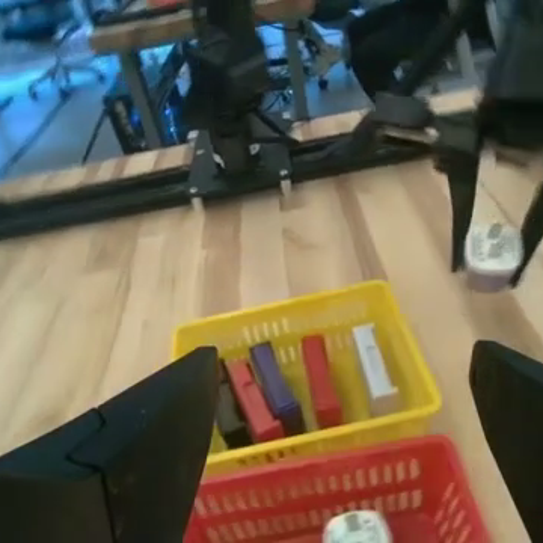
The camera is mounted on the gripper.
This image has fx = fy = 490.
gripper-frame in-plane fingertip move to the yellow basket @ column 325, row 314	0.2 cm right / 8.8 cm down
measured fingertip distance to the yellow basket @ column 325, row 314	23.6 cm
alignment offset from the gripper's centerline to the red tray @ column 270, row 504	2.9 cm left / 14.3 cm down
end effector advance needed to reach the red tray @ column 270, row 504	10.1 cm
